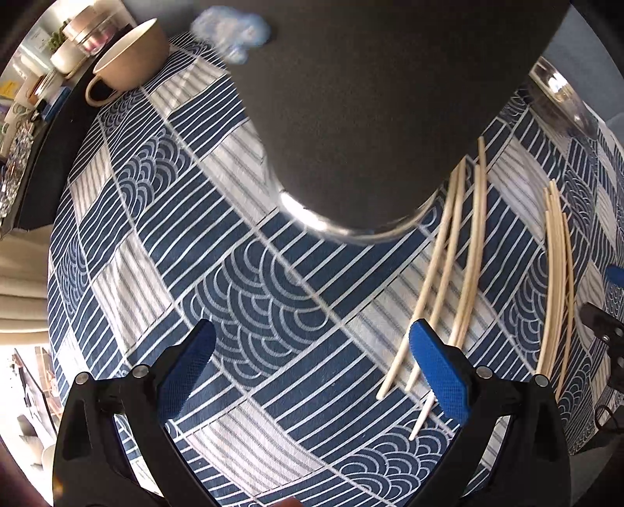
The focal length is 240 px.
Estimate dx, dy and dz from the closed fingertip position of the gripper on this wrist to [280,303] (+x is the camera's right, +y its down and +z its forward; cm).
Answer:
(-1.9, -0.3, 2.2)

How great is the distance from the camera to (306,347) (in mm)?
147

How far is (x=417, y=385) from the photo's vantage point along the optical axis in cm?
13.6

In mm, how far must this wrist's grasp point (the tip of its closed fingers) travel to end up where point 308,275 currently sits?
31

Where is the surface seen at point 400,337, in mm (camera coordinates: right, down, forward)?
(58, 54, 142)

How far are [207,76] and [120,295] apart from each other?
0.24 m

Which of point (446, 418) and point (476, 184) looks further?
point (476, 184)

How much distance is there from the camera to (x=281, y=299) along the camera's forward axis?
15.3 cm

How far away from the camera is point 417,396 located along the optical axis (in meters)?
0.13

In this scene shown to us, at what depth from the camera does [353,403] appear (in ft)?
0.45

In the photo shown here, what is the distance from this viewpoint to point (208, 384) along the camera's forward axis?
147mm

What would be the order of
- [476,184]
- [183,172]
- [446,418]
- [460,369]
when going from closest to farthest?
[460,369] < [446,418] < [476,184] < [183,172]

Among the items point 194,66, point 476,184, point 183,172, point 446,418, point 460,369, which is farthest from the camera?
point 194,66

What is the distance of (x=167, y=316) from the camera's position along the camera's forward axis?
157 mm

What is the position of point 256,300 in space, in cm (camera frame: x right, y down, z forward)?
(-3.6, 3.1, 15.4)

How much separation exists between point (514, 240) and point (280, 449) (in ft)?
0.80

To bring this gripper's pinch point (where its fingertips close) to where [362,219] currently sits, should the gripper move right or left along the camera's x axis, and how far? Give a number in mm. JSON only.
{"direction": "right", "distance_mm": 30}

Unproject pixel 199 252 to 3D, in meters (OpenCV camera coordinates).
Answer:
(-0.082, -0.001, 0.163)

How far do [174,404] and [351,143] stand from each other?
110 mm

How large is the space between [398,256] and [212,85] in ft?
0.80

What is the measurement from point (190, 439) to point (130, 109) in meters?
0.38

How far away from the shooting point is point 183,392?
0.235 feet

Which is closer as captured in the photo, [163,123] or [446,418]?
[446,418]

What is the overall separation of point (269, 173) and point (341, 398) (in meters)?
0.17

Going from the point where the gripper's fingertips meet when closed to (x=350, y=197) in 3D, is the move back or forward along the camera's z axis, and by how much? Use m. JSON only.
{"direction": "back", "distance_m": 0.019}

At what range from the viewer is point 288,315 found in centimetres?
15.1
